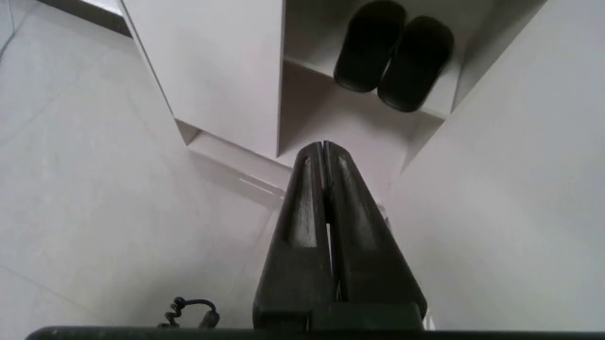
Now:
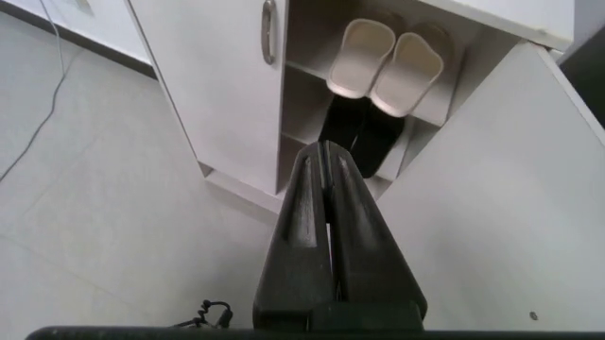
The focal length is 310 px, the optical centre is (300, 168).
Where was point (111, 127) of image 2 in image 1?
[71, 91]
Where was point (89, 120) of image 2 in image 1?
[44, 83]
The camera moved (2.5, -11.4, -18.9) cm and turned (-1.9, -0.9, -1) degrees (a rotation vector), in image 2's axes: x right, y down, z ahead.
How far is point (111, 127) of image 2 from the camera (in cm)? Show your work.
In image 1: (71, 91)
Lens distortion: small
Without the rotation = (71, 91) rotated by (1.9, 0.9, 1) degrees = (78, 77)
Parallax in y = 77 - 127 = -50 px
Pixels from centre = 77 - 168 = -91 px
Depth = (focal length · move down - pixels from centre · move ahead) / parallax = (310 · (-11.4) - (-91) · (-18.9)) / (-50) = (-3534 - 1719.9) / (-50) = -5253.9 / (-50) = 105.1 cm
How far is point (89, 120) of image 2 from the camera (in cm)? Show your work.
In image 1: (44, 83)
Lens distortion: small
Without the rotation = (44, 83) rotated by (1.9, 0.9, 1) degrees = (51, 69)
Parallax in y = 69 - 120 = -51 px
Pixels from centre = 69 - 168 = -99 px
Depth = (focal length · move down - pixels from centre · move ahead) / parallax = (310 · (-11.4) - (-99) · (-18.9)) / (-51) = (-3534 - 1871.1) / (-51) = -5405.1 / (-51) = 106.0 cm
